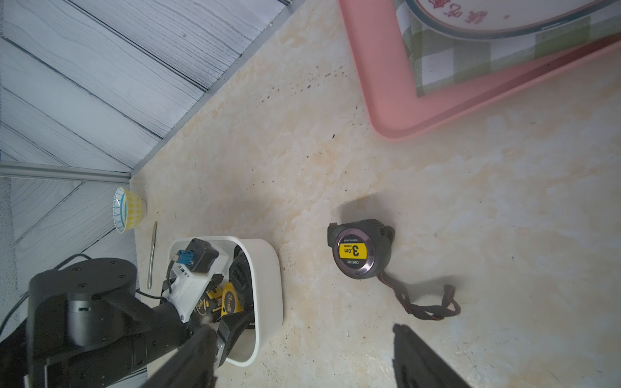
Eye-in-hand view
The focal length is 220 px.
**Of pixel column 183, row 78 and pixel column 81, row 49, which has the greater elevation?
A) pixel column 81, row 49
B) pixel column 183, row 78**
A) pixel column 81, row 49

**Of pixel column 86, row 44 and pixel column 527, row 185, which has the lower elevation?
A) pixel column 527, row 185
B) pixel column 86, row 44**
A) pixel column 527, row 185

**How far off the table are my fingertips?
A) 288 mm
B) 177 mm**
B) 177 mm

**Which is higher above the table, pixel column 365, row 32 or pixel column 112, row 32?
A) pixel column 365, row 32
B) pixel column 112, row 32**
B) pixel column 112, row 32

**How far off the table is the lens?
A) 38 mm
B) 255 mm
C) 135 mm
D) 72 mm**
B) 255 mm

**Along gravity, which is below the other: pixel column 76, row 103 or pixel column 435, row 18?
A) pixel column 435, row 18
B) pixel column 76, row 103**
A) pixel column 435, row 18

